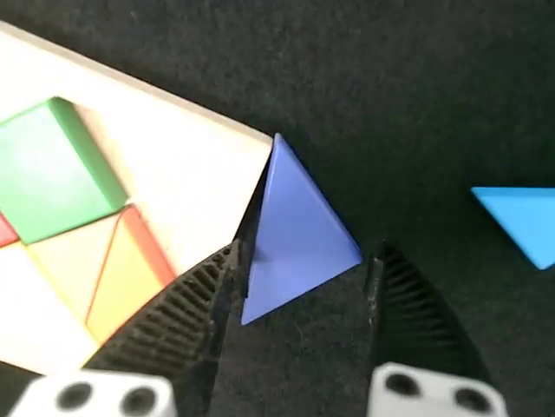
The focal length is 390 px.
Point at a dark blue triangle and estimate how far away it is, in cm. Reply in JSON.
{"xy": [295, 230], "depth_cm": 12.8}
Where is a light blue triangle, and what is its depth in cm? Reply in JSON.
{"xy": [520, 222], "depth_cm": 11.9}
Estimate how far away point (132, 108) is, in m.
0.114
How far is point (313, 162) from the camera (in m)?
0.122
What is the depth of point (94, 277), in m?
0.133
